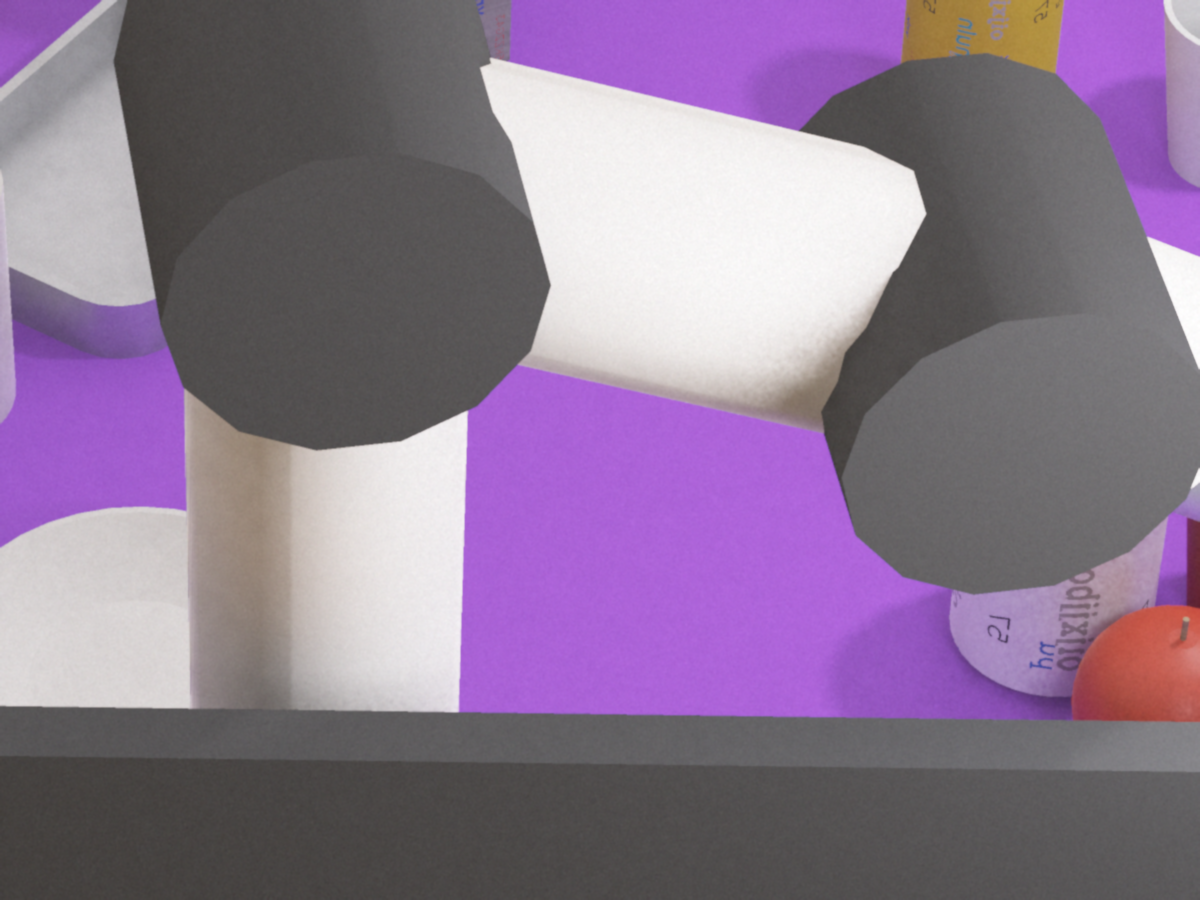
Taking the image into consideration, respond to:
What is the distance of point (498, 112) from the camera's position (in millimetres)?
1411

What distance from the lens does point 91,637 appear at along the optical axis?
1.98m

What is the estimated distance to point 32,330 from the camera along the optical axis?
211.3 centimetres

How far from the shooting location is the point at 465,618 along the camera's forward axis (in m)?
2.00

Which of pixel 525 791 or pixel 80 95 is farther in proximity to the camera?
pixel 80 95

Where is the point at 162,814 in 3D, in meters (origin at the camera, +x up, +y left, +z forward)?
(-0.106, 0.127, 1.476)

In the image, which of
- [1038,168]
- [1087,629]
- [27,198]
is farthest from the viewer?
[27,198]

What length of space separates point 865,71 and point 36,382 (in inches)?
16.18

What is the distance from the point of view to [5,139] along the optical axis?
2.19 m

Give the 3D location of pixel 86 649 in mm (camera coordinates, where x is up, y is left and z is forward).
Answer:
(-77, 199, 1972)

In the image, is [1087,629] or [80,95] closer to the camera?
[1087,629]

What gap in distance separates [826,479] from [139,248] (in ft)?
1.03

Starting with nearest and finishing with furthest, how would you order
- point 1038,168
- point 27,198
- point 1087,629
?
point 1038,168 < point 1087,629 < point 27,198

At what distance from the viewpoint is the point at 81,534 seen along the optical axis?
1995mm

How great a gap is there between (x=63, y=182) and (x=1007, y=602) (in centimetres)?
48.3

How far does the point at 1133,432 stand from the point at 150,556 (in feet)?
2.13

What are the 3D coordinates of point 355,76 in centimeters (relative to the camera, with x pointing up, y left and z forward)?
(10.1, 6.6, 138.2)

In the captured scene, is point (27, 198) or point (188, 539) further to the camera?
point (27, 198)

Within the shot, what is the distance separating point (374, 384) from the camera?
4.639 ft

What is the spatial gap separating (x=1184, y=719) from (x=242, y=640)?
0.50 m

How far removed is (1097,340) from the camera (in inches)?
55.57

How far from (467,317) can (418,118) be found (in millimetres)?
61

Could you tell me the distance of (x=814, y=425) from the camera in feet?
4.80
